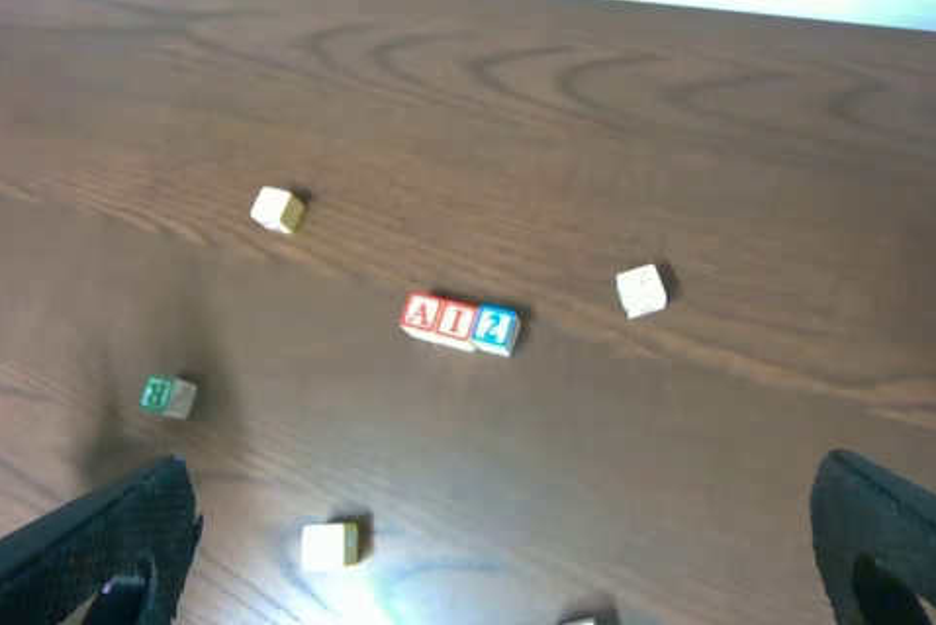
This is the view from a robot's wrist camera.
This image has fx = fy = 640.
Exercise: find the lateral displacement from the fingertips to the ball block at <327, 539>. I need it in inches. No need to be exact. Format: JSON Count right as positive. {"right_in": -5}
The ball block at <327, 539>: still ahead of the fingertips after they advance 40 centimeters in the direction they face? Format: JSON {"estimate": false}
